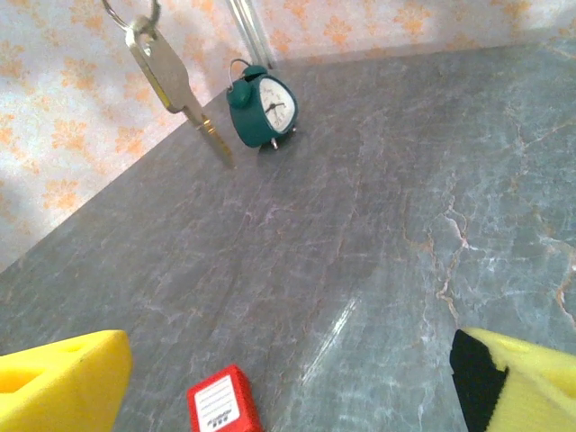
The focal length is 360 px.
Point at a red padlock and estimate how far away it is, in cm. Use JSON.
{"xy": [219, 407], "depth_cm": 22.2}
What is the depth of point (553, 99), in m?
0.343
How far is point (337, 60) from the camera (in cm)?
62.5
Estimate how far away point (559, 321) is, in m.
0.204
